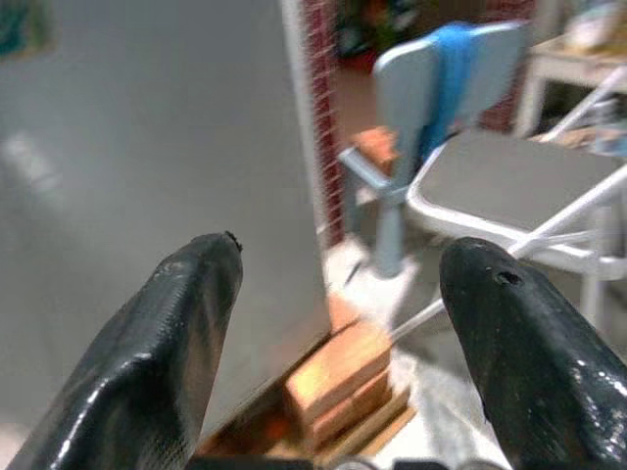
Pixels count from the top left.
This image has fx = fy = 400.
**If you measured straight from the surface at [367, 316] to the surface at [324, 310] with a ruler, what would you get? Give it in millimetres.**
334 millimetres

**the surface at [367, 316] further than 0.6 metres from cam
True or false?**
True

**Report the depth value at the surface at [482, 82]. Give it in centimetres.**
91.2 centimetres

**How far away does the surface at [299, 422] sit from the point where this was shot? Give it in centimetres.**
81.4 centimetres

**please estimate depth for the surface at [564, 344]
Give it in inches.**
2.4 inches

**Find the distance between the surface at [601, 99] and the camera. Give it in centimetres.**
83.5 centimetres

